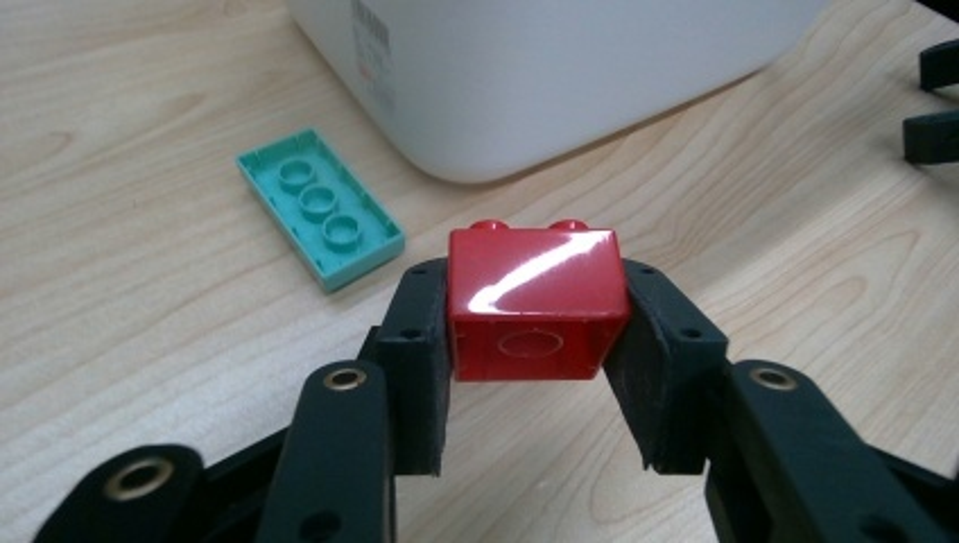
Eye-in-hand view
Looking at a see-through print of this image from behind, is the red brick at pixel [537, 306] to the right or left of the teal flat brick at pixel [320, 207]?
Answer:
left
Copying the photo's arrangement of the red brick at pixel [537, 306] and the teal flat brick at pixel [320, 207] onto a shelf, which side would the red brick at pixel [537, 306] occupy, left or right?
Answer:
right
